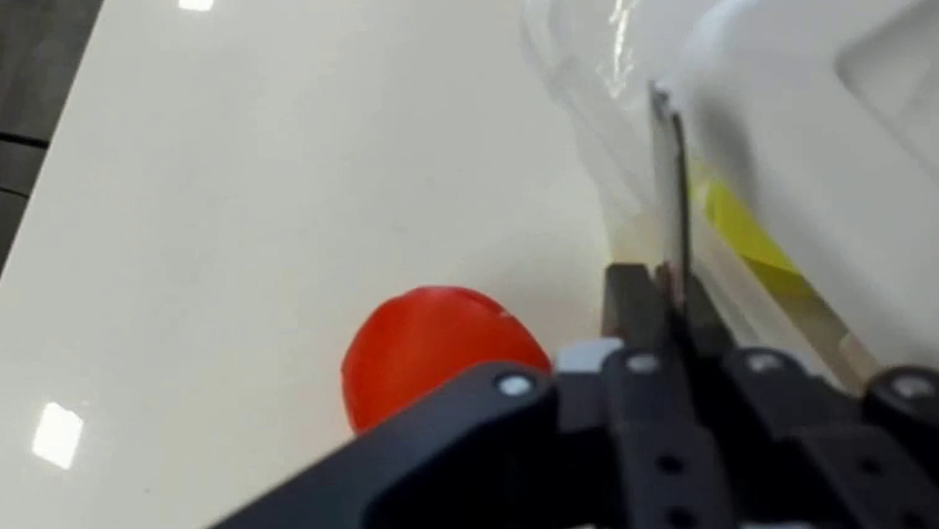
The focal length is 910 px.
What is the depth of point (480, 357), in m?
0.226
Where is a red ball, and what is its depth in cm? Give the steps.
Position in the image: (440, 328)
Edge pixels: (342, 375), (514, 318)
Size in the image = √((514 - 342)² + (375 - 318)²) = 181 px
Actual size ≈ 4.6 cm
Distance from the camera = focal length · actual size / size in the image = 910 · 4.6 / 181 = 23.1 cm
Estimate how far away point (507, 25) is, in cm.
32.7
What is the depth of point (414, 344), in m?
0.228
